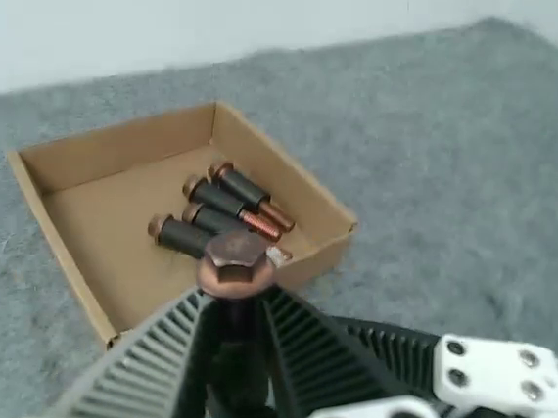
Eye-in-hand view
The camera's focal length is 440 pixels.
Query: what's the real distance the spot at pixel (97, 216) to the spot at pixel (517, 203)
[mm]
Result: approx 335 millimeters
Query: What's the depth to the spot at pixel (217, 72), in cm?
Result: Approximately 47.4 centimeters.
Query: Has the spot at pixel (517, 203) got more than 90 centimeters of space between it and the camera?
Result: no
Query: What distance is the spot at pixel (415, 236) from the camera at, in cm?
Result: That's 33.2 centimeters.
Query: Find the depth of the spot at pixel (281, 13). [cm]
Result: Somewhere near 50.5 centimeters.
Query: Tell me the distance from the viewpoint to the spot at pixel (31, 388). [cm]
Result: It's roughly 21.9 centimeters from the lens.
